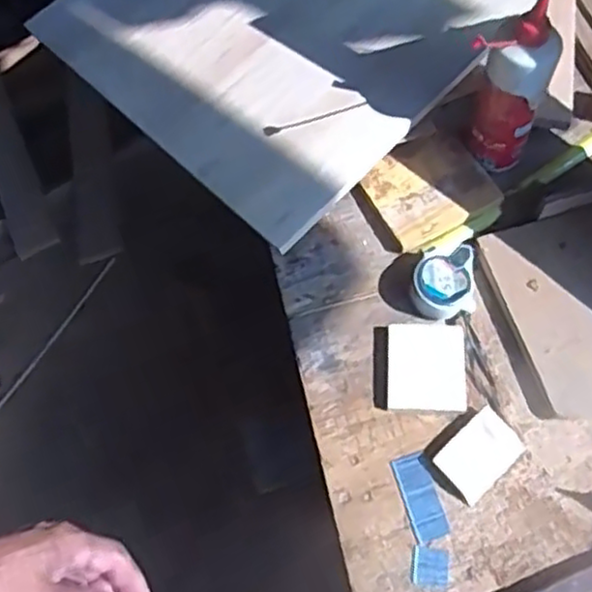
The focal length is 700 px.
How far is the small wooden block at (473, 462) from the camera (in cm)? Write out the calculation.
Edge pixels: (450, 483), (508, 425)
Physical size ≈ 7.4 cm
Size in pixels = √((508 - 450)² + (483 - 425)²) = 82 px
Distance = focal length × physical size / size in pixels = 700 × 7.4 / 82 = 63.2 cm
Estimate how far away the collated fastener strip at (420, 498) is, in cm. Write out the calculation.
Edge pixels: (406, 455), (434, 541)
Physical size ≈ 7.9 cm
Size in pixels = √((434 - 406)² + (541 - 455)²) = 90 px
Distance = focal length × physical size / size in pixels = 700 × 7.9 / 90 = 61.4 cm
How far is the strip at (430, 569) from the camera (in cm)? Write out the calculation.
Edge pixels: (430, 546), (430, 589)
Physical size ≈ 3.5 cm
Size in pixels = 589 - 546 = 43 px
Distance = focal length × physical size / size in pixels = 700 × 3.5 / 43 = 57.0 cm
